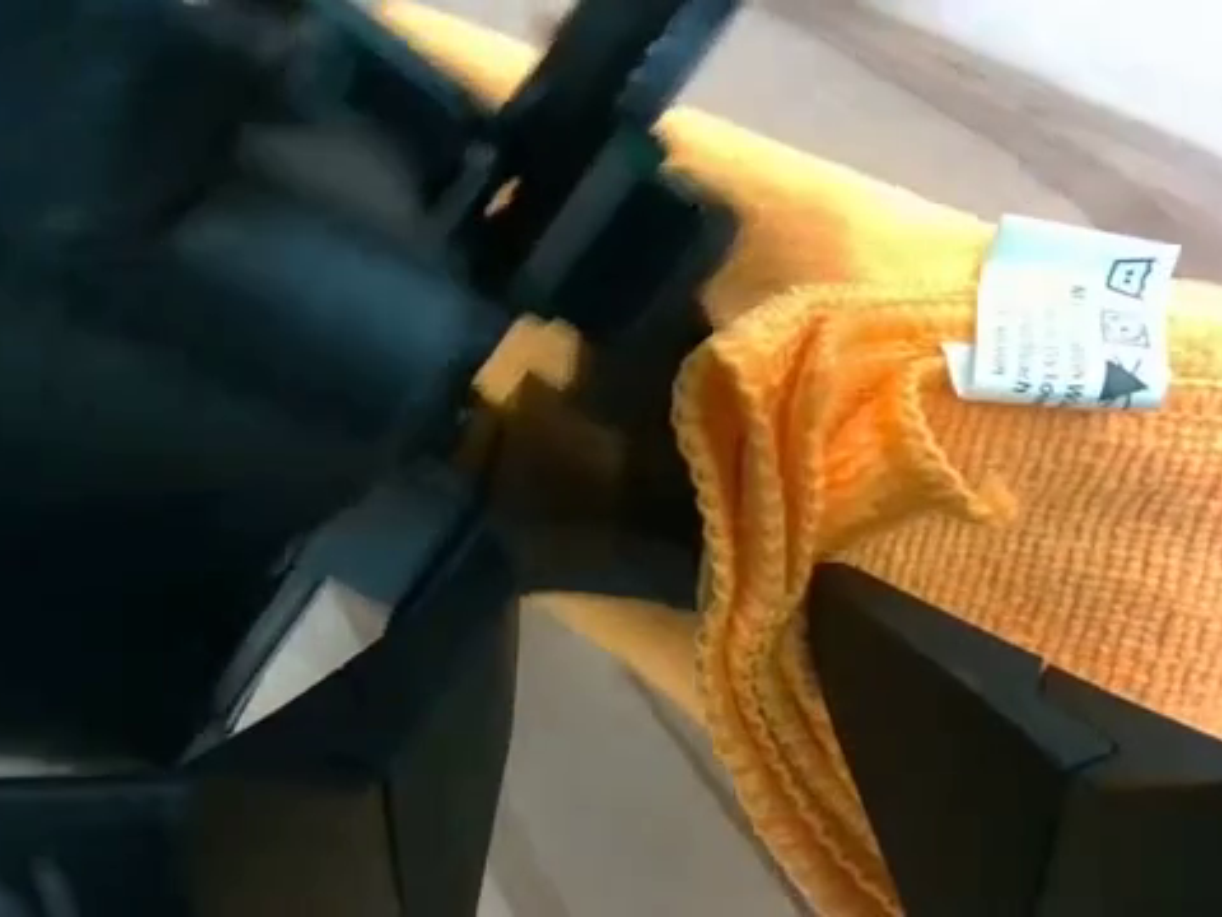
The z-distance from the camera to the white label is 110 millimeters.
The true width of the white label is 25 millimeters.
